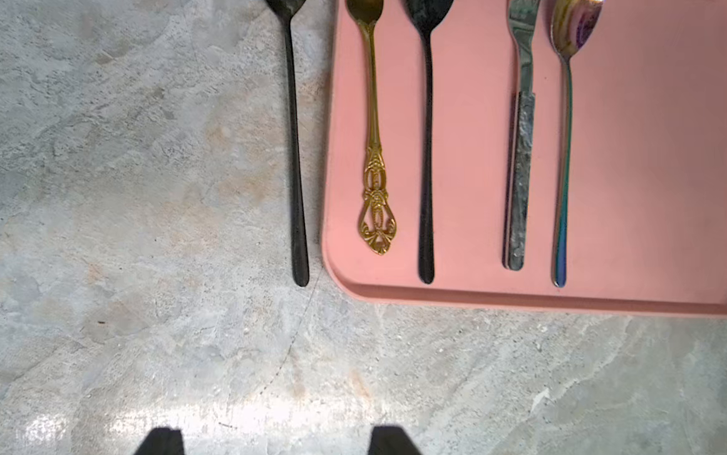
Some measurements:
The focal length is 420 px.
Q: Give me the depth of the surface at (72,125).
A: 20.6 centimeters.
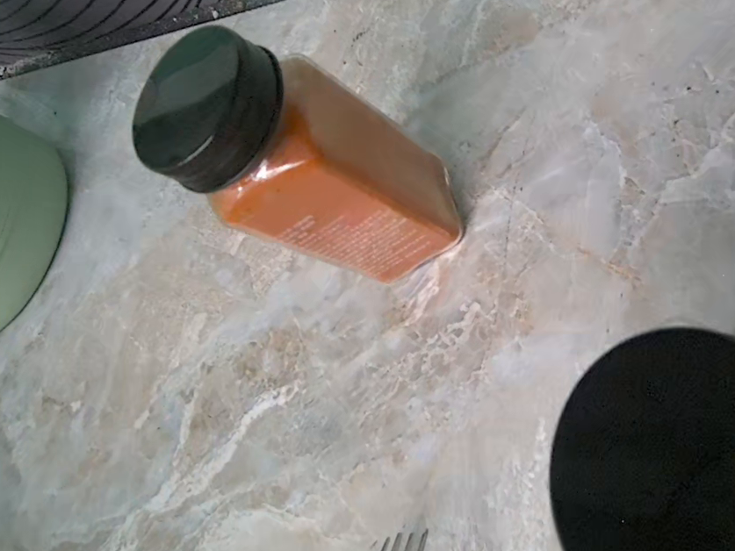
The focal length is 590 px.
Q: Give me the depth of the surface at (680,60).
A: 20.6 centimeters.
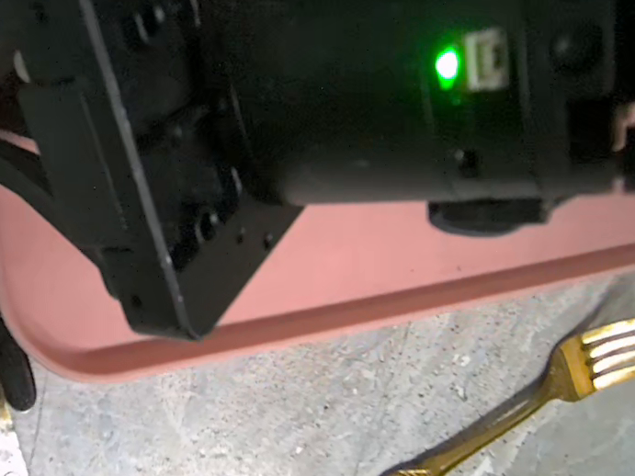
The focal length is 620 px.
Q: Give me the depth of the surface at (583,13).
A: 8.9 centimeters.
